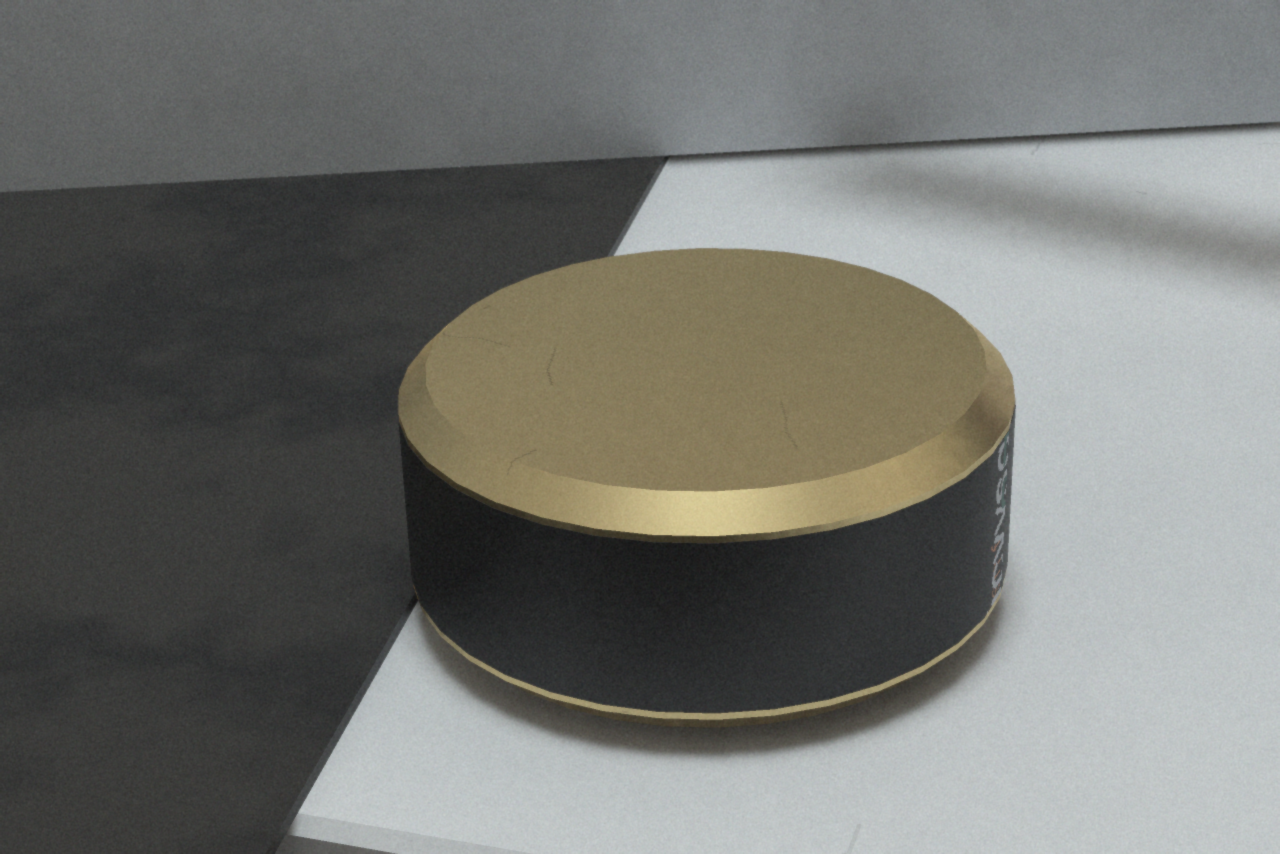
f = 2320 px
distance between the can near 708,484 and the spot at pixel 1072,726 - 60 mm
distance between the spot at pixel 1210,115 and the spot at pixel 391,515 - 227 mm
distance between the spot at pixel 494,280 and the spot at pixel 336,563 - 104 mm
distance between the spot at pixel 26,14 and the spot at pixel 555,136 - 109 mm
